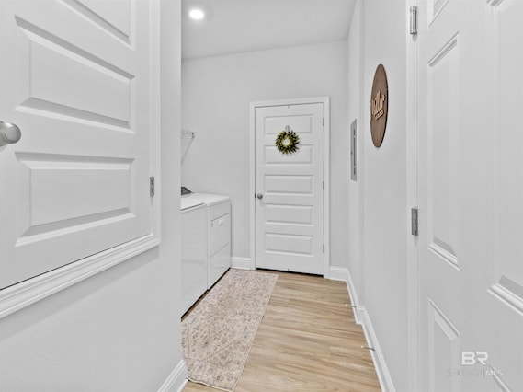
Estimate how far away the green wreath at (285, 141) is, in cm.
349.6
